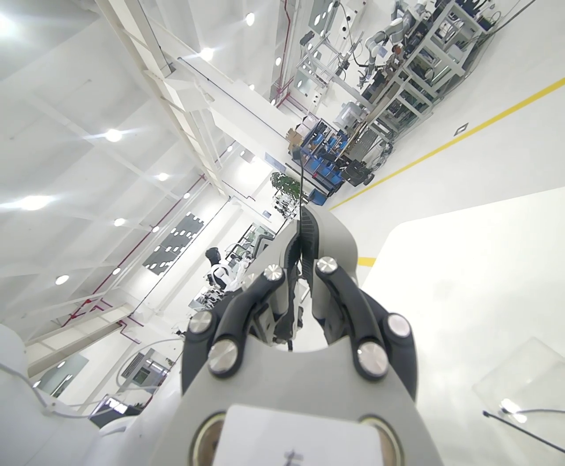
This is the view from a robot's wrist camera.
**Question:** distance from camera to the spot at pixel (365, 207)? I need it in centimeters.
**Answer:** The spot at pixel (365, 207) sits about 302.8 centimeters away.

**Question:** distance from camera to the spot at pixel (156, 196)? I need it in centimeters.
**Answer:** The spot at pixel (156, 196) sits about 595.1 centimeters away.

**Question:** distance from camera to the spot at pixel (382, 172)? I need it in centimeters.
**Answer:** The spot at pixel (382, 172) sits about 330.1 centimeters away.

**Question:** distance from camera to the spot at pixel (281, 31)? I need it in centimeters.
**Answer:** The spot at pixel (281, 31) sits about 565.6 centimeters away.

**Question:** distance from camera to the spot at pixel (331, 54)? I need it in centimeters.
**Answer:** The spot at pixel (331, 54) sits about 397.6 centimeters away.

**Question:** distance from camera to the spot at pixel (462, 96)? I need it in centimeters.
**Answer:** The spot at pixel (462, 96) sits about 246.5 centimeters away.

